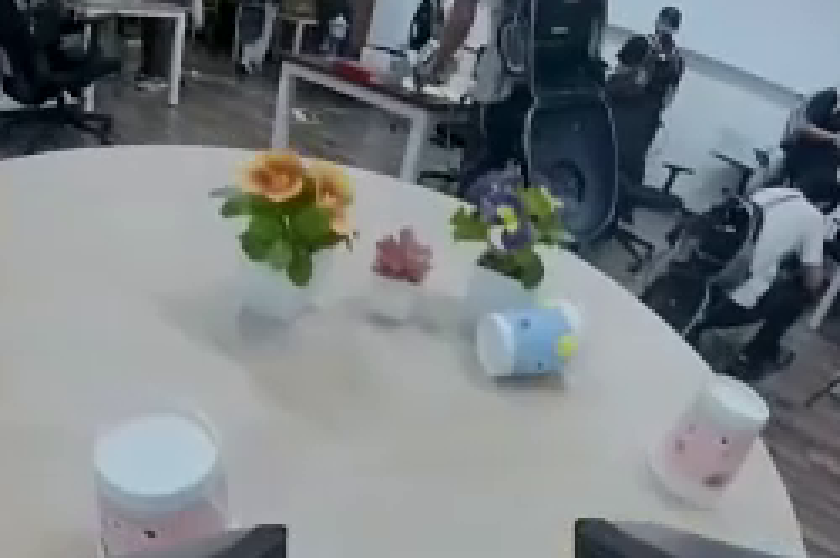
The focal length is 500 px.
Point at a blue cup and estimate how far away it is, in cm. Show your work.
Location: (522, 341)
Edge pixels: (477, 351), (579, 333)
Span in the image = √((579 − 477)² + (351 − 333)²) = 104 px
True span ≈ 9.0 cm
Depth = focal length × true span / span in the image = 500 × 9.0 / 104 = 43.3 cm
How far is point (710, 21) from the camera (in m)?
3.737
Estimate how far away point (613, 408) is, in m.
0.443
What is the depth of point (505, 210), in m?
0.450
